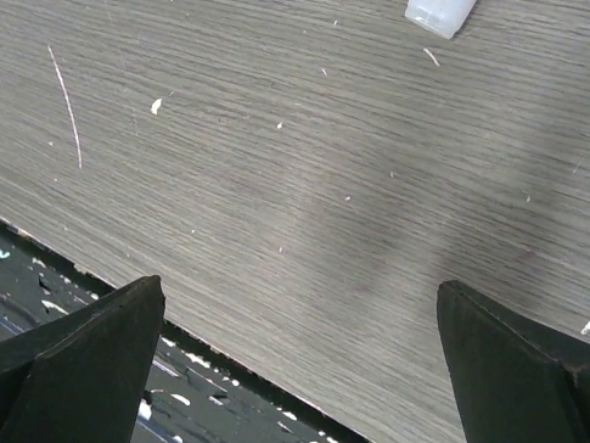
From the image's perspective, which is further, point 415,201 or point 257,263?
point 257,263

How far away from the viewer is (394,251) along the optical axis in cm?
21.4

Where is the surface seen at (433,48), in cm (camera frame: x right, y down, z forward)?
(5.8, -7.2, 19.8)

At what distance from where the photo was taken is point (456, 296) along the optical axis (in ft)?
0.420

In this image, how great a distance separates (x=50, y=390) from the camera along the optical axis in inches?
3.37

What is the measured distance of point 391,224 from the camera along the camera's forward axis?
0.214m

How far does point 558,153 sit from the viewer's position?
180 mm

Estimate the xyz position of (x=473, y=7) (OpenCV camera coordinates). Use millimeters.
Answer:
(71, -85, 189)

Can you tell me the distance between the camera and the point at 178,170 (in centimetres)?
26.6

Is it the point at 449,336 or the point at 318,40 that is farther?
the point at 318,40

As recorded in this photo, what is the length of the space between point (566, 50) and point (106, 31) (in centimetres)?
24.0

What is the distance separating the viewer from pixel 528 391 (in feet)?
0.285

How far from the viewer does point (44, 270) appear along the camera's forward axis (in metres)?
0.328

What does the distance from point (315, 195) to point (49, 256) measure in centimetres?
20.6

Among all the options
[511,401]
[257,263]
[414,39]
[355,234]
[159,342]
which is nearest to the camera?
[511,401]

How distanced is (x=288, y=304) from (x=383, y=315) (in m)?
0.050

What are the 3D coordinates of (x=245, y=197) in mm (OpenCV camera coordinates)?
(-26, -12, 248)

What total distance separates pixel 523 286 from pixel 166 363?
203mm

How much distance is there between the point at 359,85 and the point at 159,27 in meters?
0.121

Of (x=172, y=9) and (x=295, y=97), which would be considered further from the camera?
(x=172, y=9)

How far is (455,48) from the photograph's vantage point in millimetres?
194

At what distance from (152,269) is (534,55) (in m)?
0.223

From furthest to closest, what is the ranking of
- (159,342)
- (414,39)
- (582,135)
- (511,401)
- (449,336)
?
(159,342) > (414,39) > (582,135) > (449,336) > (511,401)
